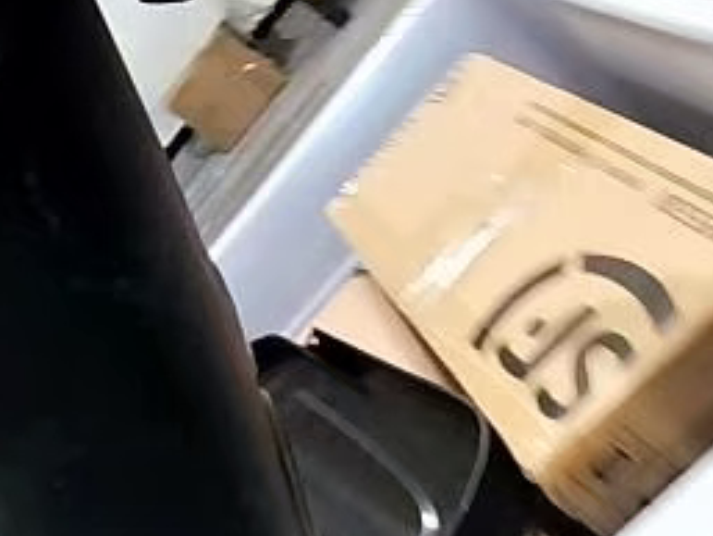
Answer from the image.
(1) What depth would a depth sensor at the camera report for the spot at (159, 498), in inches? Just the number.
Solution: 3
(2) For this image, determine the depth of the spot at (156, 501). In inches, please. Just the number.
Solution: 3
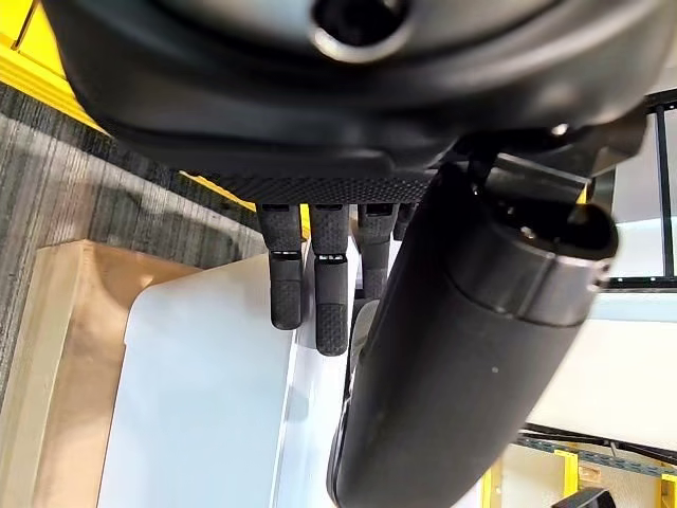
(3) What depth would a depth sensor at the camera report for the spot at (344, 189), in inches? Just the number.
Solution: 3
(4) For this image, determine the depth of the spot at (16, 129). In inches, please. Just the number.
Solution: 16
